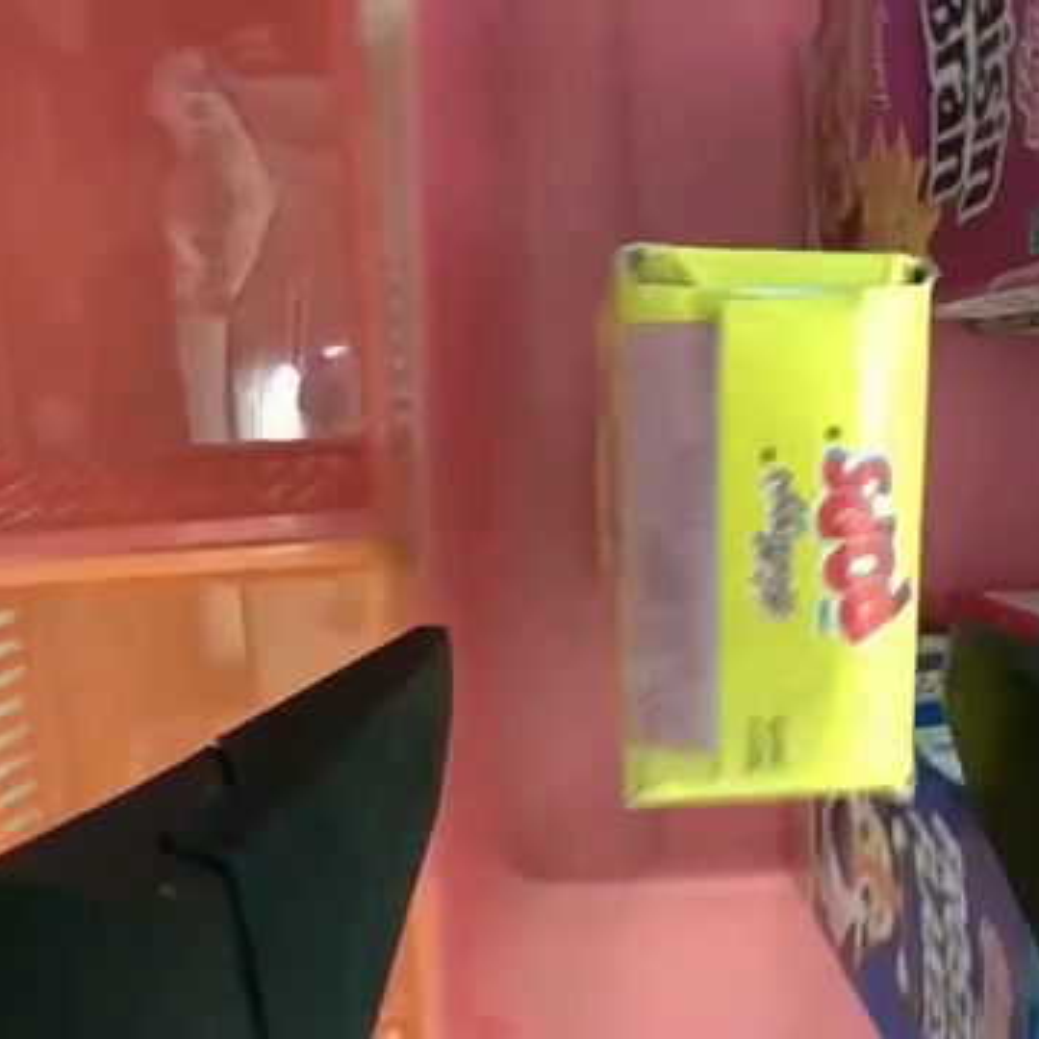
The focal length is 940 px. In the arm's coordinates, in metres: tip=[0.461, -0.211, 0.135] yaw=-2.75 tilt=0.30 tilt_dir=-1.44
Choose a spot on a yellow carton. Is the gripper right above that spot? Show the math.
Yellow carton: pixel (769, 520)
Spot straight below the gripper: (712, 658)
Error right in the image ≈ 0.007 m
Error up in the image ≈ 0.018 m
Image right, in the arm's axes = (cos(yaw), sin(yaw)) = (cos(-2.75), sin(-2.75)) = (-0.924, -0.382)
Image up, in the arm's axes = (-sin(yaw), cos(yaw)) = (0.382, -0.924)
Move = error right × image right + error up × image up = 0.007 × (-0.924, -0.382) + 0.018 × (0.382, -0.924) = (0.000, -0.019) m
New position = tip + move = (0.461, -0.211) + (0.000, -0.019) = (0.461, -0.230) m
Distance to move = √(0.000² + (-0.019)²) = 0.019 m
Lined up (within 0.02 m)? 0.019 < 0.02, so yes
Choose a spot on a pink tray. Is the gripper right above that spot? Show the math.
Pink tray: pixel (494, 434)
Spot straight below the gripper: (712, 658)
Error right in the image ≈ -0.036 m
Error up in the image ≈ 0.031 m
Image right, in the arm's axes = (cos(yaw), sin(yaw)) = (cos(-2.75), sin(-2.75)) = (-0.924, -0.382)
Image up, in the arm's axes = (-sin(yaw), cos(yaw)) = (0.382, -0.924)
Move = error right × image right + error up × image up = -0.036 × (-0.924, -0.382) + 0.031 × (0.382, -0.924) = (0.045, -0.015) m
New position = tip + move = (0.461, -0.211) + (0.045, -0.015) = (0.506, -0.226) m
Distance to move = √(0.045² + (-0.015)²) = 0.047 m
Lined up (within 0.02 m)? 0.047 ≥ 0.02, so no
